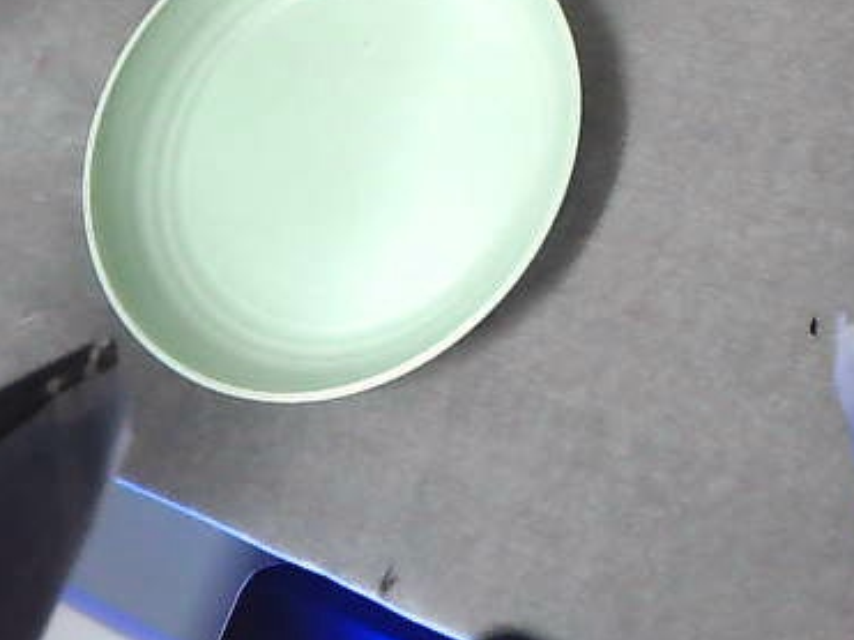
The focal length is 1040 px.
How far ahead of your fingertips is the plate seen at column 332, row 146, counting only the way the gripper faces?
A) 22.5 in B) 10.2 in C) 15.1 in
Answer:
B
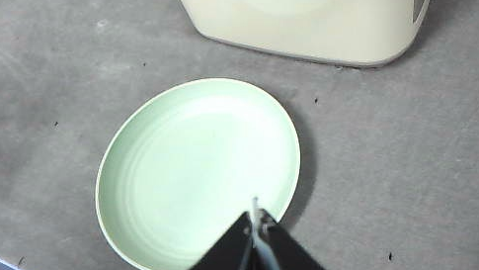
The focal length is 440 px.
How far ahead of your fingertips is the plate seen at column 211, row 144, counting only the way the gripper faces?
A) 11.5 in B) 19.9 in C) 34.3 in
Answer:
A
